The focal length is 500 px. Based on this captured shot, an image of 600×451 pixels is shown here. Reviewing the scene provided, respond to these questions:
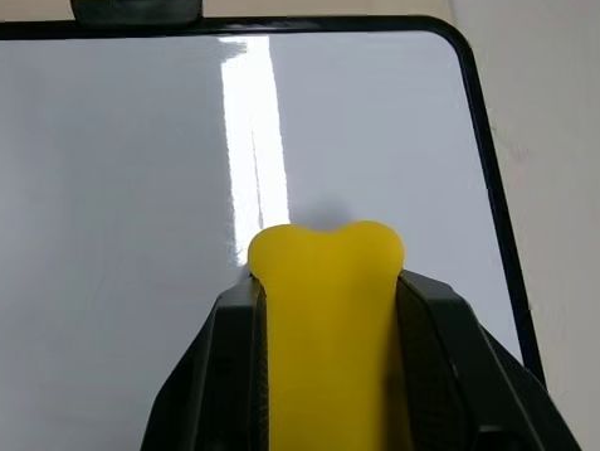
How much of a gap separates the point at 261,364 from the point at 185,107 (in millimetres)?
65

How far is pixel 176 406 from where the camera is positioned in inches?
2.55

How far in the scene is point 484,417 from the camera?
62 mm

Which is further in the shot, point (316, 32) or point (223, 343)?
point (316, 32)

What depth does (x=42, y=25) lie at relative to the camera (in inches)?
4.29

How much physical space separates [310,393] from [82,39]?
9.0cm

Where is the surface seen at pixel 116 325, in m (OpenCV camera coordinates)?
(-0.038, 0.020, 0.099)

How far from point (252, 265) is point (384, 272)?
0.026m

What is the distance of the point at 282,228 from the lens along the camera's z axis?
9.8 centimetres

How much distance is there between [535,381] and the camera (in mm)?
68

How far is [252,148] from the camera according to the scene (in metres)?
0.114

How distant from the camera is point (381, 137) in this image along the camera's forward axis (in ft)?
0.390

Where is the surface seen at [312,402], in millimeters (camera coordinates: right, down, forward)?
(2, 31, 86)

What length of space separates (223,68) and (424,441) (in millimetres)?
88

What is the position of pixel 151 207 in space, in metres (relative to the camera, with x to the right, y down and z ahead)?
(-0.032, -0.004, 0.106)

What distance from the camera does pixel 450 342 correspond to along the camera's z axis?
71mm

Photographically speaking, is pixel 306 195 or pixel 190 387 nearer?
pixel 190 387

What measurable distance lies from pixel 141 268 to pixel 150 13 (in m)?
0.058

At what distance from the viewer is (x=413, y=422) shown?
82 mm
